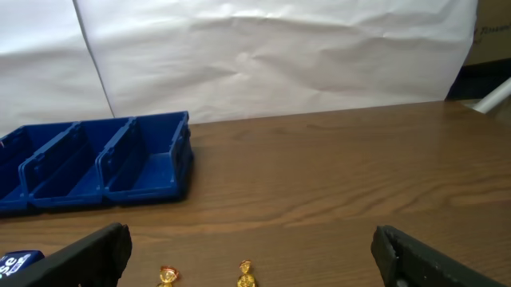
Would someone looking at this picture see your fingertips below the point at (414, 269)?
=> No.
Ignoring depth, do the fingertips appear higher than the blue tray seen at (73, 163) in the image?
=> No.
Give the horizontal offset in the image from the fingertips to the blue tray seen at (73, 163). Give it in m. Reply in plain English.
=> To line the gripper up with the blue tray seen at (73, 163), it needs to move 0.303 m to the left.
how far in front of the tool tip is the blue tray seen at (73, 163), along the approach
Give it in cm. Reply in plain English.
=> For the fingertips to be even with the blue tray seen at (73, 163), the arm must advance 28.4 cm.
